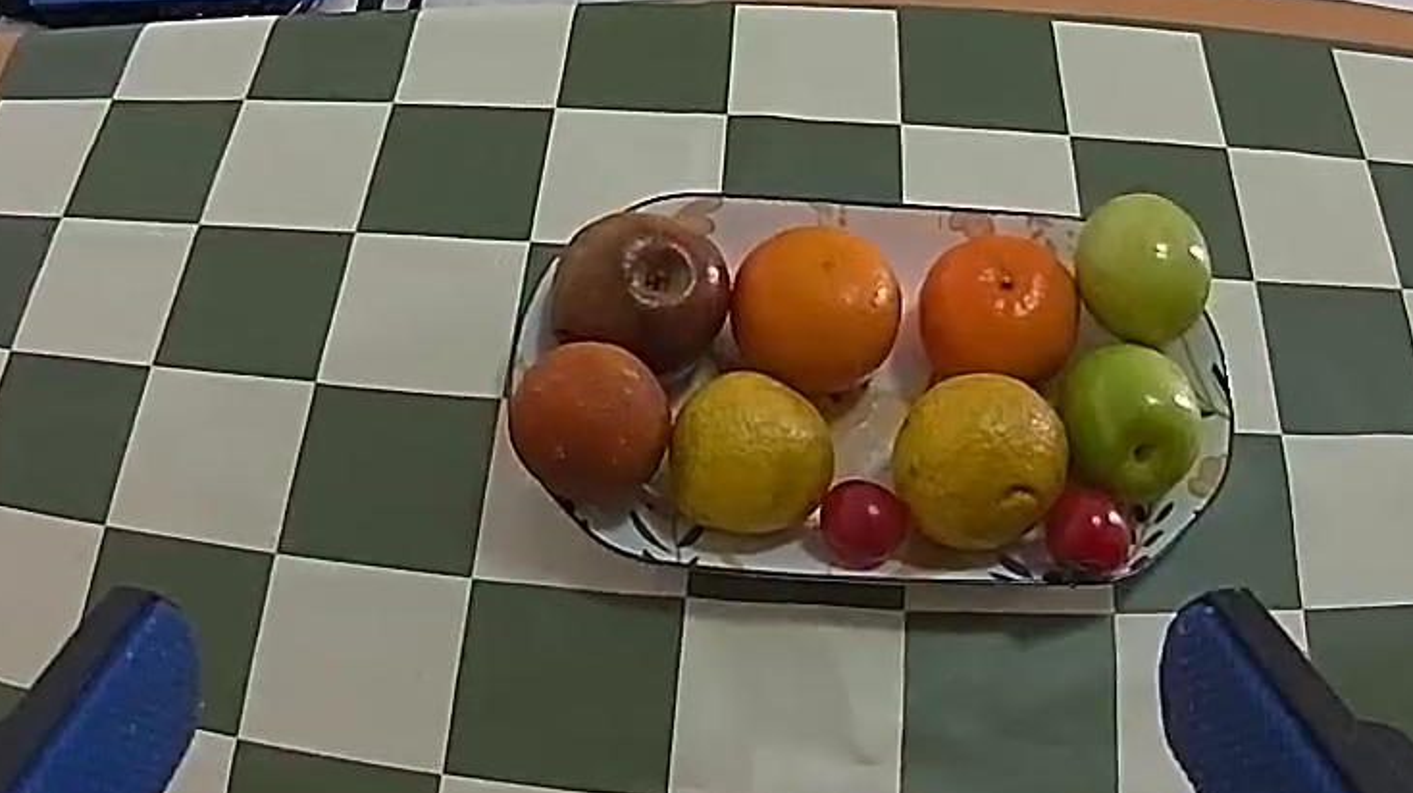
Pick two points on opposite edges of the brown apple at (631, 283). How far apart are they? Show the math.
True size ≈ 6.2 cm
Edge pixels: (561, 260), (725, 315)
Apparent size = sqrt((725 - 561)^2 + (315 - 260)^2) = 173 px
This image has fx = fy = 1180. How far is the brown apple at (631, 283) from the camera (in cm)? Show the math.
Distance = focal length * true size / apparent size = 1180 * 6.2 / 173 = 42.3 cm
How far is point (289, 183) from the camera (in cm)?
53.2
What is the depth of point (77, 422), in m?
0.466
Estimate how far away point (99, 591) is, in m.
0.423
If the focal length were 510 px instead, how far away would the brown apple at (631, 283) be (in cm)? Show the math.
Distance = focal length * true size / apparent size = 510 * 6.2 / 173 = 18.3 cm
